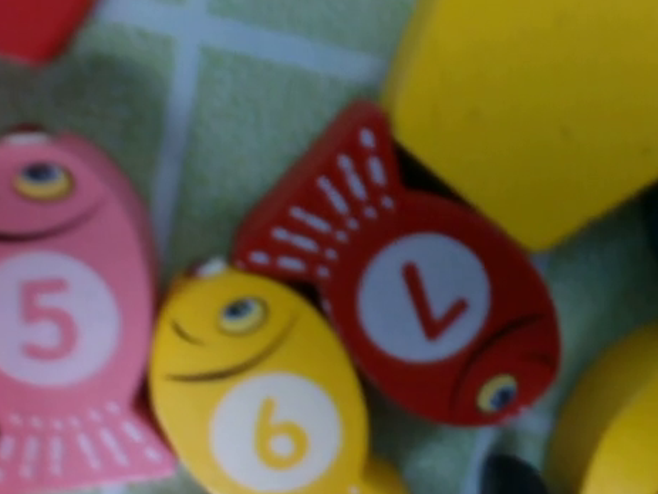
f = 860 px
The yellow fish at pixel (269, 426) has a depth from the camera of 100 mm.
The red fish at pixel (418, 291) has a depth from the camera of 100 mm.
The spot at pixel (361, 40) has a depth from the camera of 103 mm.
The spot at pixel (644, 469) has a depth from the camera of 112 mm.
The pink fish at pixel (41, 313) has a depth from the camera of 93 mm.
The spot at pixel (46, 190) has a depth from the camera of 90 mm.
